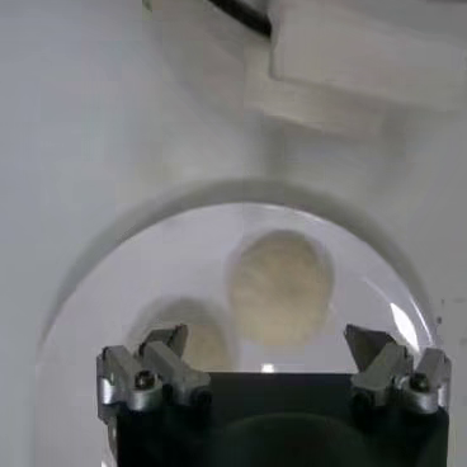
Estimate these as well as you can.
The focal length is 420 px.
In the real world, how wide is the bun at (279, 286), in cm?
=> about 8.3 cm
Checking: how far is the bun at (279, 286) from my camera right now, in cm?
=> about 33.0 cm
